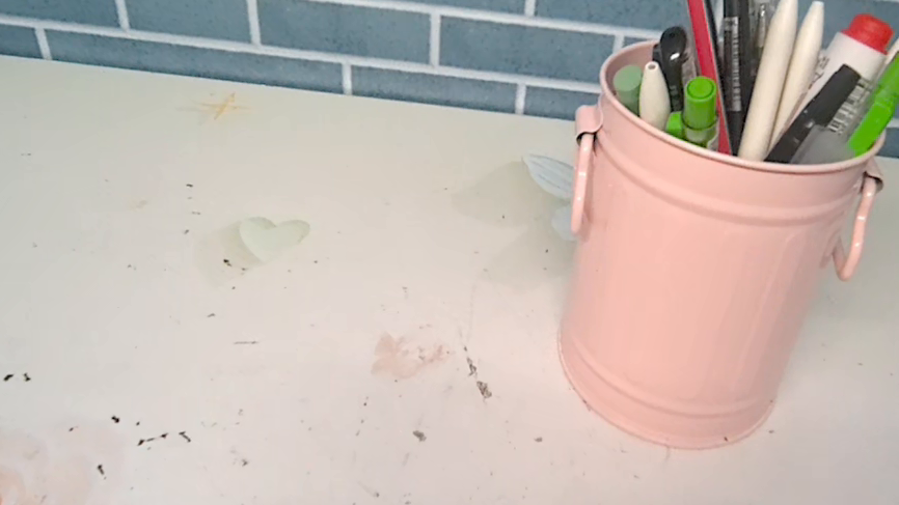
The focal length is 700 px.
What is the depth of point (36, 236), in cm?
33.0
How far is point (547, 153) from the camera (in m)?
0.438
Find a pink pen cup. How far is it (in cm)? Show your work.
Location: (707, 233)
Edge pixels: (572, 204), (803, 317)
Apparent span = √((803 − 572)² + (317 − 204)²) = 257 px
True span ≈ 8.9 cm
Depth = focal length × true span ÷ apparent span = 700 × 8.9 ÷ 257 = 24.2 cm
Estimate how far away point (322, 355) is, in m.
0.290
